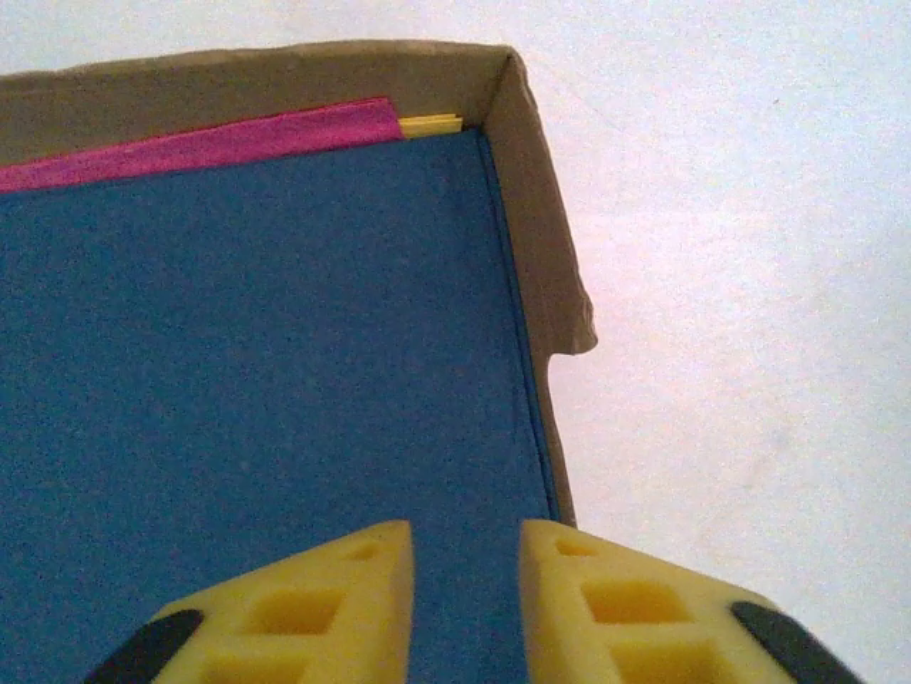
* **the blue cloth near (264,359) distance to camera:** 6 inches
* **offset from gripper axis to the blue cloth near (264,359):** left by 2 inches, up by 0 inches
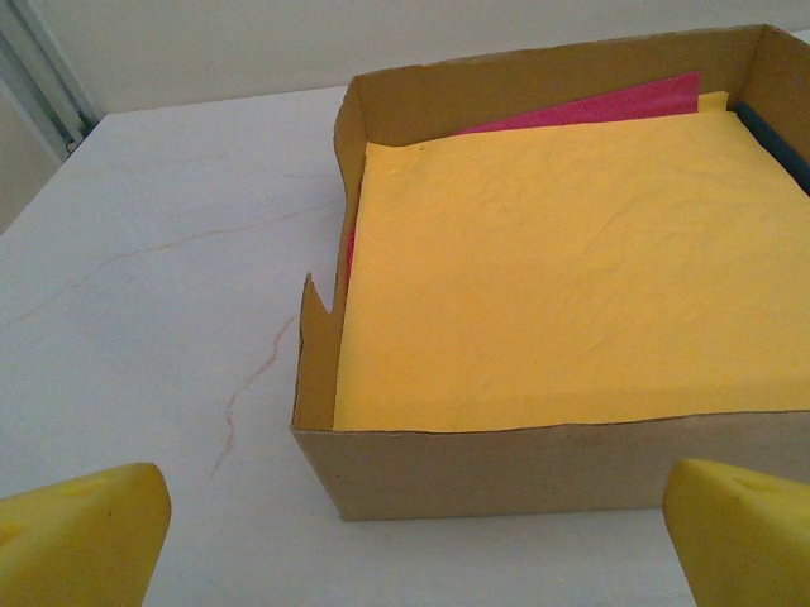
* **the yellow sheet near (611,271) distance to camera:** 8 inches
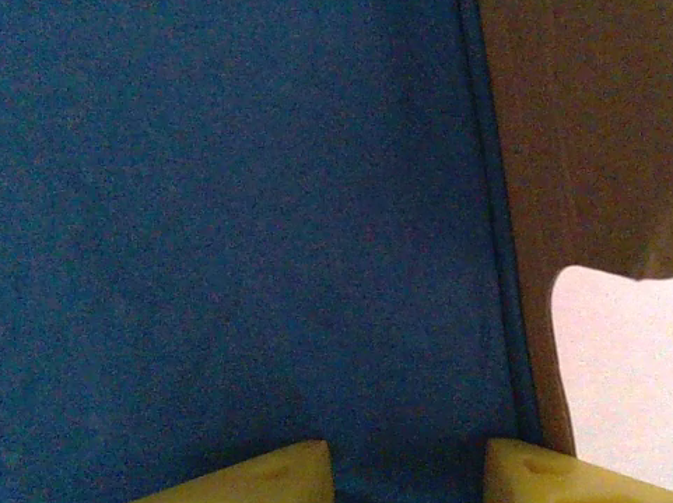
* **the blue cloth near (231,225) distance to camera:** 3 inches
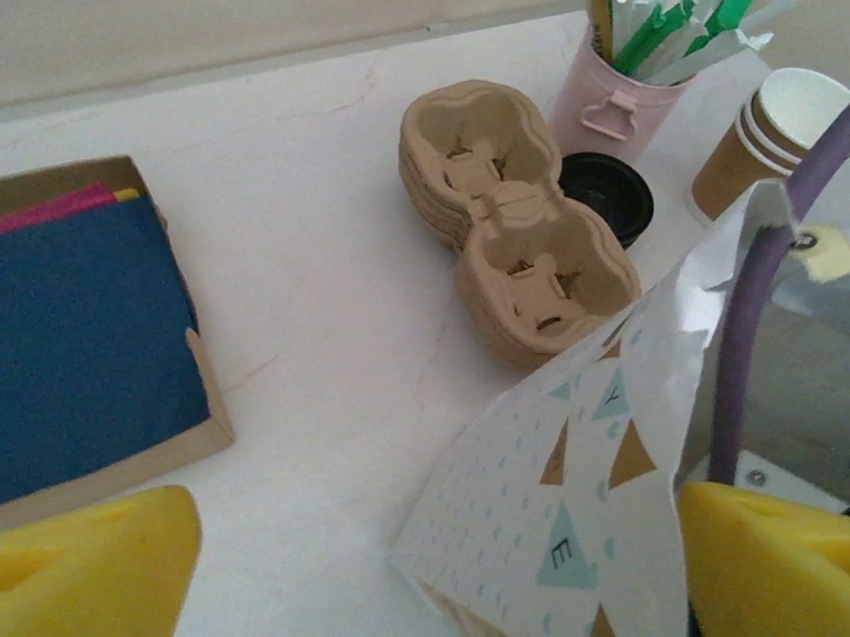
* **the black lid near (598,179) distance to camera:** 17 inches
